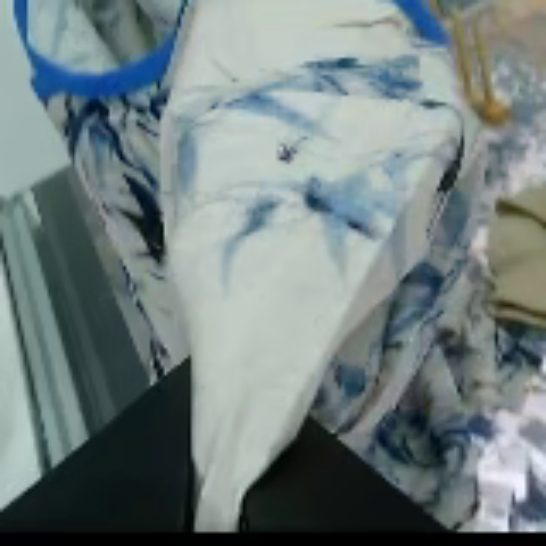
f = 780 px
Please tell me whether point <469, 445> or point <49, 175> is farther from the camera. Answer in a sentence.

Comparing point <469, 445> with point <49, 175>, the object at greater depth is point <49, 175>.

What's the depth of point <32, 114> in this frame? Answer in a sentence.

Seen from the camera, point <32, 114> lies at a depth of 114.8 cm.

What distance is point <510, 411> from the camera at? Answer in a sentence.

The depth of point <510, 411> is 56.5 cm.

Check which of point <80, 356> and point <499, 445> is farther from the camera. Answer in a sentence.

From the camera's viewpoint, the farther of point <80, 356> and point <499, 445> is point <80, 356>.

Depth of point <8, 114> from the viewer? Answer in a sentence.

Seen from the camera, point <8, 114> lies at a depth of 114.3 cm.

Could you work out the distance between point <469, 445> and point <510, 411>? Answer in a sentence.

The distance of point <469, 445> from point <510, 411> is about 4.6 cm.

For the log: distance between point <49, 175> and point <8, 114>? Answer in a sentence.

distance from point <49, 175> to point <8, 114> is roughly 11.2 cm

